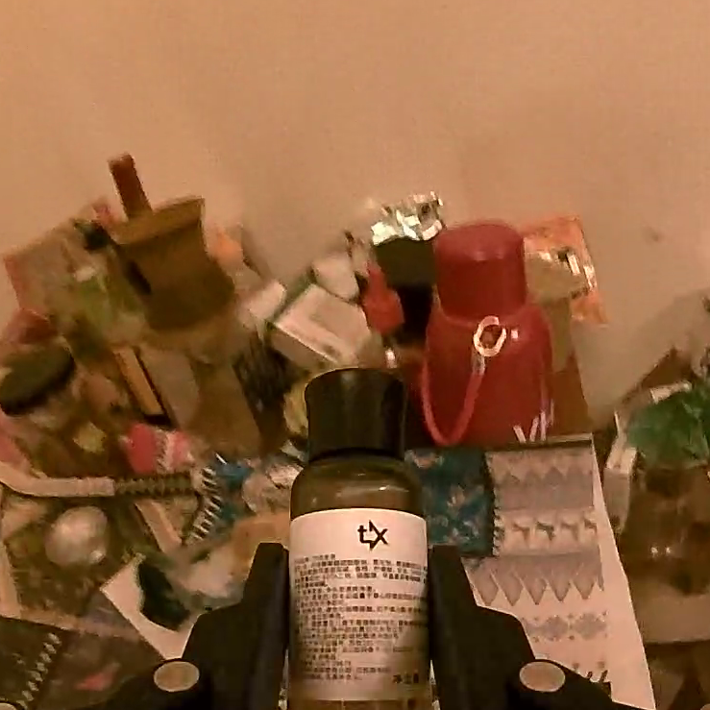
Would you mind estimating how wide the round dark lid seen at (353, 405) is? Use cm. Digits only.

2.0

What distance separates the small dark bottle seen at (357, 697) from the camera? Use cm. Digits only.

9.5

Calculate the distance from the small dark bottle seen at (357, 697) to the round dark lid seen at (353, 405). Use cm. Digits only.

5.6

